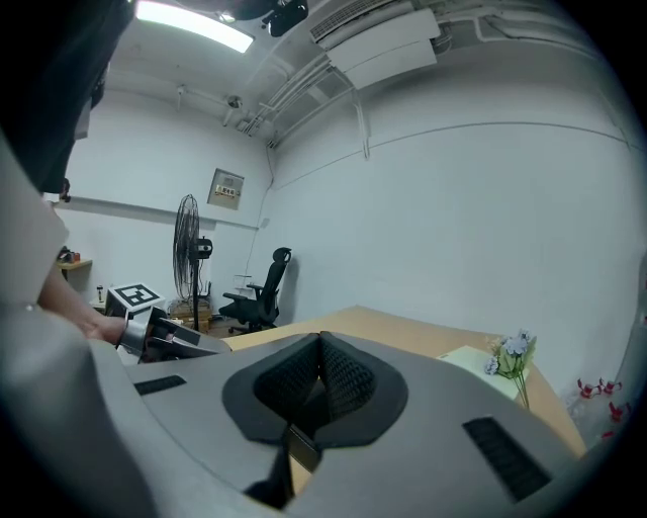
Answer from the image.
What's the depth of the point at (412, 184) in this frame? A rough figure will do.
Answer:
Estimated at 92 centimeters.
How far away does the point at (220, 225) sit from the point where this was shot? A rough figure will do.
Answer:
Looks like 188 centimeters.
Given the point at (209, 205) and the point at (363, 332), return the one farther from the camera.
Answer:
Looks like the point at (209, 205).
Give the depth of the point at (368, 264) relative to the camera. A rough figure will do.
Answer:
The camera is 110 centimeters from the point at (368, 264).
Give me the range from the camera to the point at (297, 312). A rough figure will do.
Answer:
Looks like 158 centimeters.
What depth does the camera see the point at (434, 189) at? A rough figure will do.
Answer:
The depth is 82 centimeters.
